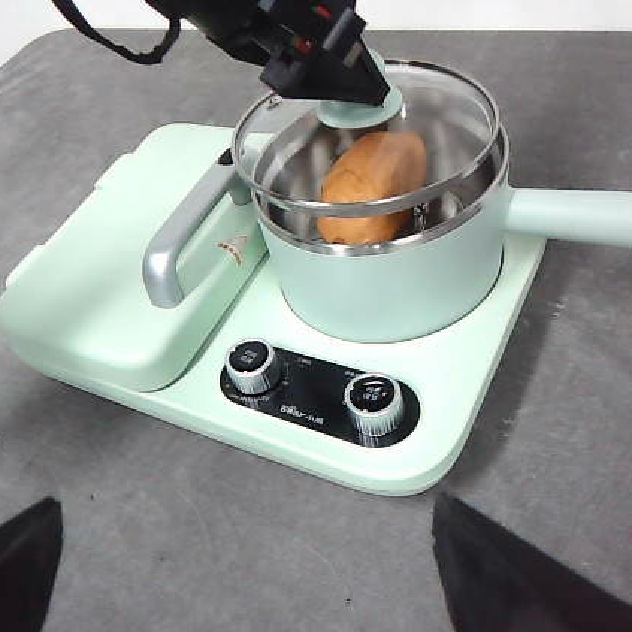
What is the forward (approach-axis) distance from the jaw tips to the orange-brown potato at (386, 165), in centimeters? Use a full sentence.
The along-axis distance from the fingertips to the orange-brown potato at (386, 165) works out to 32 centimeters.

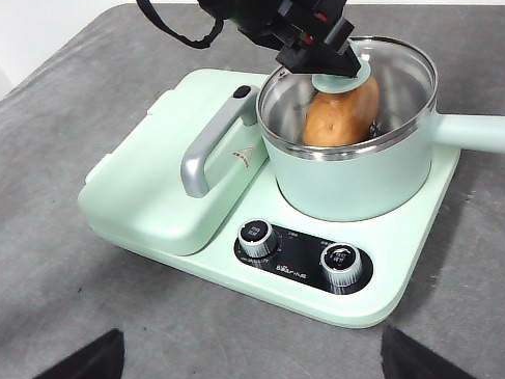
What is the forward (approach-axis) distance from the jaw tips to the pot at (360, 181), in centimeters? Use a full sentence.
The along-axis distance from the fingertips to the pot at (360, 181) works out to 27 centimeters.

